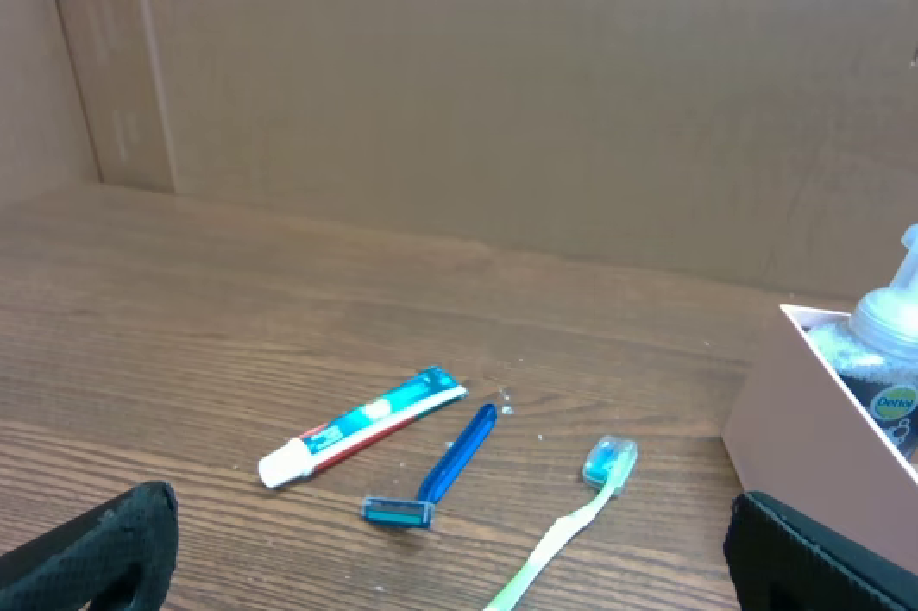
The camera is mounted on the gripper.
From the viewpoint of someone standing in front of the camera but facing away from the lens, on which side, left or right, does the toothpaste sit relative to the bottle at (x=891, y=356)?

left

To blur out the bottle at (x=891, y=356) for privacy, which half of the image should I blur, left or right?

right

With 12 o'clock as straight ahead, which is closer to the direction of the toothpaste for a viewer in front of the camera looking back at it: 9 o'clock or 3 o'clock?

3 o'clock

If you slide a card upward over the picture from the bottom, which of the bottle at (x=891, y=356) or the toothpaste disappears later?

the bottle

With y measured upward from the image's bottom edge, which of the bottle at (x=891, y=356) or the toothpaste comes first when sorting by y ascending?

the toothpaste

